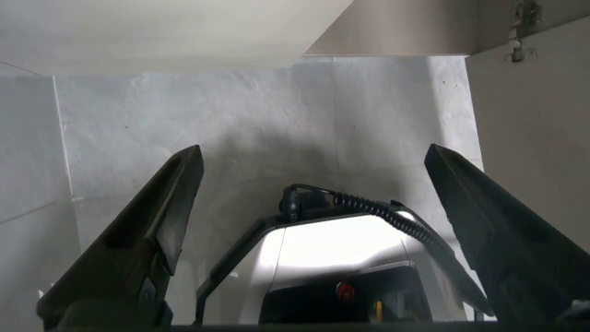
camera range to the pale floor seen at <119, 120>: 22.9 inches
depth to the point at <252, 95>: 24.9 inches
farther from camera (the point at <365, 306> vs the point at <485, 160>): the point at <485, 160>
